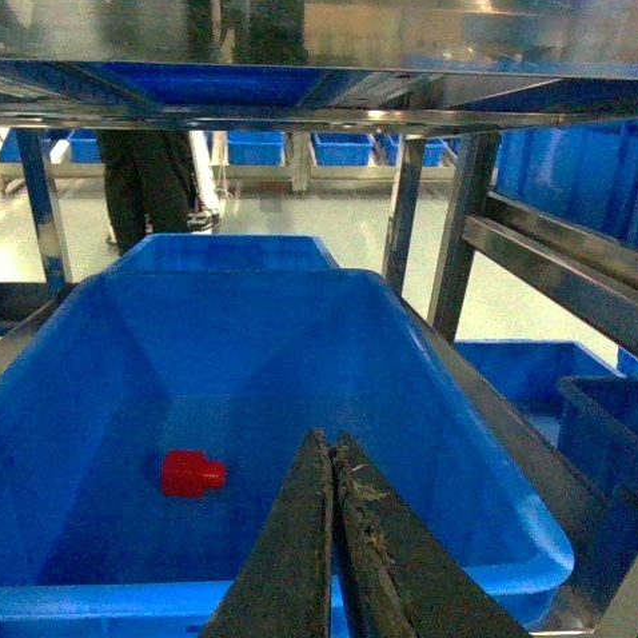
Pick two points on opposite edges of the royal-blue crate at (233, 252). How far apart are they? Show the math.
Physical size ≈ 33.2 cm
Edge pixels: (128, 252), (329, 252)
Size in pixels = 329 − 128 = 201 px
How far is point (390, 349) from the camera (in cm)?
51.6
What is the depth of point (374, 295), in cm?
58.8
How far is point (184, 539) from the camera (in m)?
0.462
